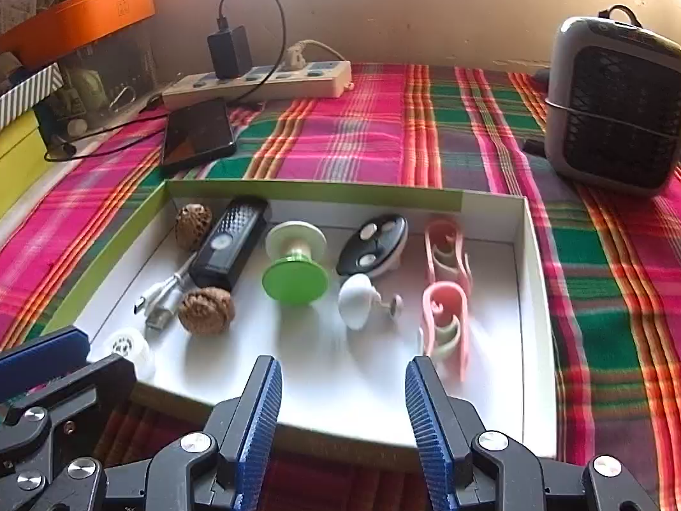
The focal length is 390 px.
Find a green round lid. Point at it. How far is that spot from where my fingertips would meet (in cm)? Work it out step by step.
Where the fingertips would meet: at (342, 377), depth ≈ 12.9 cm
Green round lid: at (294, 279), depth ≈ 19.4 cm
Forward = object depth − fingertip depth = 19.4 − 12.9 = 6.5 cm
Right of the fingertips ≈ -2.3 cm
Down from the fingertips ≈ -3.1 cm
Distance = √(forward² + right² + down²) = √(6.5² + (-2.3)² + (-3.1)²) = 7.6 cm
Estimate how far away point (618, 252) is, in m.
0.213
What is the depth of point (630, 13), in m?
0.199
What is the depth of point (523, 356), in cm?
17.1
